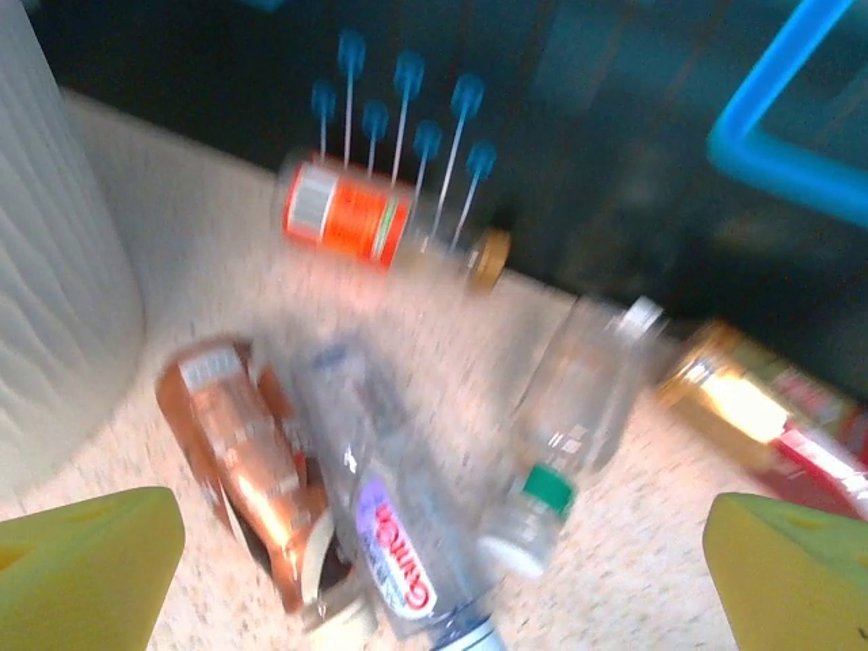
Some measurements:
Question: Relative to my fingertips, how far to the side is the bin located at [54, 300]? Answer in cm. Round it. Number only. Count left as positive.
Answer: 17

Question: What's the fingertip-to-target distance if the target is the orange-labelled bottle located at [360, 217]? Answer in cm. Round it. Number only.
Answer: 27

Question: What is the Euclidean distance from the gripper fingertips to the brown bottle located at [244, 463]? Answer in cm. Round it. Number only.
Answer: 18

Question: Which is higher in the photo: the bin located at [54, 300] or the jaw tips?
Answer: the bin located at [54, 300]

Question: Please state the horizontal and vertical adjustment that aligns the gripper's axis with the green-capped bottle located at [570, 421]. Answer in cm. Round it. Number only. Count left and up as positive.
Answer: -7, -11

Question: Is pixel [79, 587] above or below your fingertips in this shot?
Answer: below

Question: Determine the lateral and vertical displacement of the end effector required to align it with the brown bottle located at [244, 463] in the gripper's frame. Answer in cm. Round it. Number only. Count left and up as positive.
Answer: 9, -10

